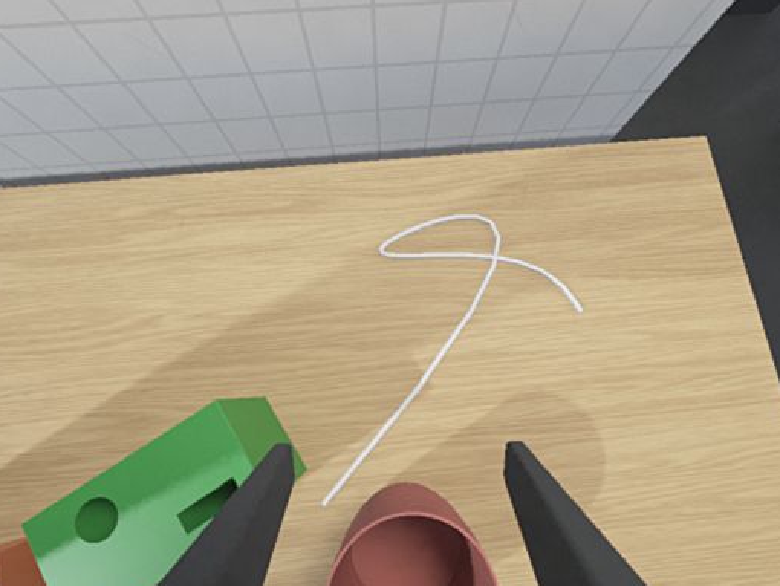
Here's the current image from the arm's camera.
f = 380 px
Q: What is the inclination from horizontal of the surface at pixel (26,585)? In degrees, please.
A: about 90°
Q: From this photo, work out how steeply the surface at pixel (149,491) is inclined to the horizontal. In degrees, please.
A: about 0°
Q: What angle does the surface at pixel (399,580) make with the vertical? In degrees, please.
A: about 90°
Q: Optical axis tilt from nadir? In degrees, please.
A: about 14°
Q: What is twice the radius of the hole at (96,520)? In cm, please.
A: about 1.9 cm
